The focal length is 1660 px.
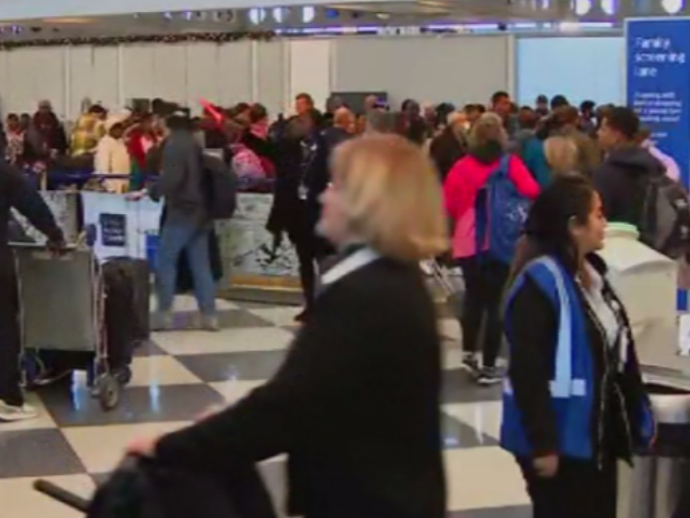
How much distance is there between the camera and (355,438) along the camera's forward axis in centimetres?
303

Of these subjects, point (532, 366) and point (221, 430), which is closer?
point (221, 430)

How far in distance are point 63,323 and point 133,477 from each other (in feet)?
17.7

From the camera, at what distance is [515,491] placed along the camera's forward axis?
6.63 m

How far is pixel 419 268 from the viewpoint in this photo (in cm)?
322

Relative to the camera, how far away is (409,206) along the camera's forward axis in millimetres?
3100

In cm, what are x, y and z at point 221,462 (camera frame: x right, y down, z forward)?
(-22, 37, 296)

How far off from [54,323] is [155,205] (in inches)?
130

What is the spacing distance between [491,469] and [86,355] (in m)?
2.43

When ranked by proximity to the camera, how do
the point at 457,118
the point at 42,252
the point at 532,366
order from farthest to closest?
the point at 457,118, the point at 42,252, the point at 532,366

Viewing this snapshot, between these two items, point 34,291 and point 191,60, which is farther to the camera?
point 191,60

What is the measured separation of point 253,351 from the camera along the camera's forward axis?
1000 centimetres

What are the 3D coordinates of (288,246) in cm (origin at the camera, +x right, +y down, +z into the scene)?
(-42, -9, 1217)

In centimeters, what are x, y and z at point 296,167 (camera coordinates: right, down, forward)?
(-32, -60, 1095)

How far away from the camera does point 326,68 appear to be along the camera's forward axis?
776 inches

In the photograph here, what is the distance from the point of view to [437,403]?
10.4 ft

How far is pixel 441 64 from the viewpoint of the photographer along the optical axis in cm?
1993

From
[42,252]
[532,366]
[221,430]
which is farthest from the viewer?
[42,252]

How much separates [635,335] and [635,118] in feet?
9.67

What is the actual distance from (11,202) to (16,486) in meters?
1.50

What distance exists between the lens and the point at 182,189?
1060cm

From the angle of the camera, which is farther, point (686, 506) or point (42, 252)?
point (42, 252)

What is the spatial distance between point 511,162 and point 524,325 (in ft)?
14.9
